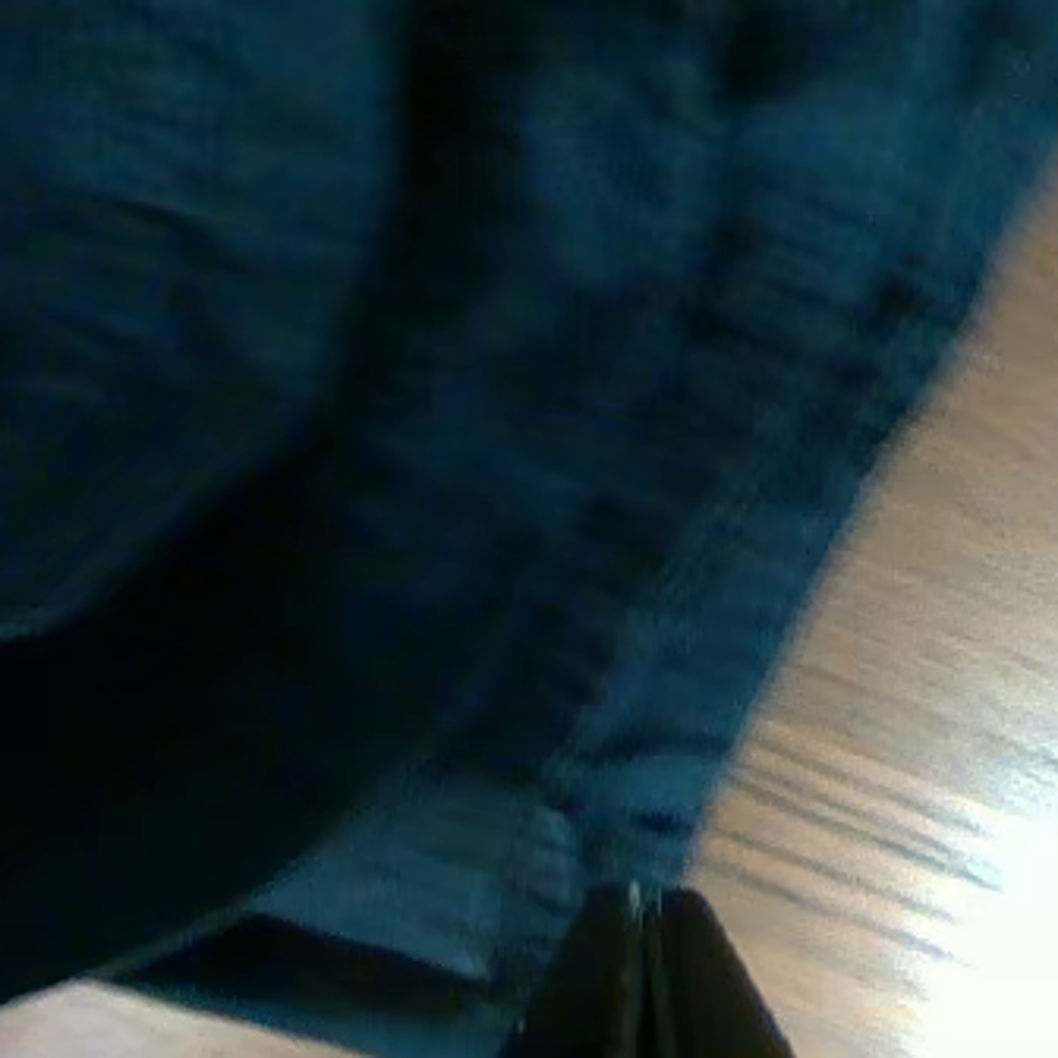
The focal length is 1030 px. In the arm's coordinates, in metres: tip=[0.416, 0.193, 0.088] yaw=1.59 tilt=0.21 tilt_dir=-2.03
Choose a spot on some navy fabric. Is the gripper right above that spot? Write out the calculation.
Navy fabric: at (291, 363)
Where the gripper would land: (740, 594)
Gap right in the image ≈ -0.079 m
Gap up in the image ≈ 0.039 m
Image right, in the arm's axes = (cos(yaw), sin(yaw)) = (cos(1.59), sin(1.59)) = (-0.019, 1.000)
Image up, in the arm's axes = (-sin(yaw), cos(yaw)) = (-1.000, -0.019)
Move = gap right × image right + gap up × image up = -0.079 × (-0.019, 1.000) + 0.039 × (-1.000, -0.019) = (-0.037, -0.080) m
New position = tip + move = (0.416, 0.193) + (-0.037, -0.080) = (0.379, 0.113) m
Distance to move = √((-0.037)² + (-0.080)²) = 0.088 m
Lined up (within 0.02 m)? 0.088 ≥ 0.02, so no
